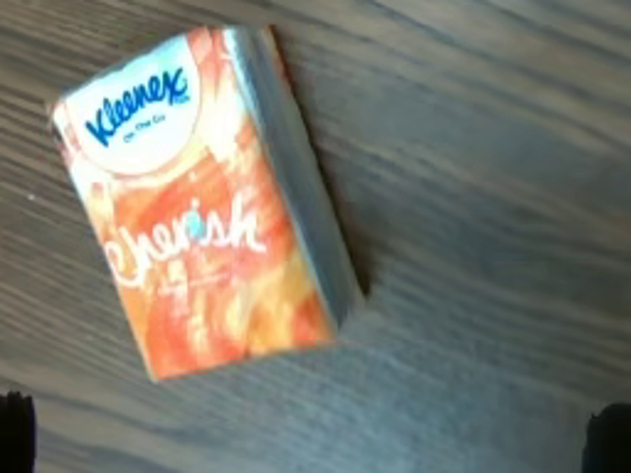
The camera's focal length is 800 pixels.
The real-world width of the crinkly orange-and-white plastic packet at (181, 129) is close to 53 millimetres.
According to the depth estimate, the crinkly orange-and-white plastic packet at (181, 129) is 174 millimetres from the camera.
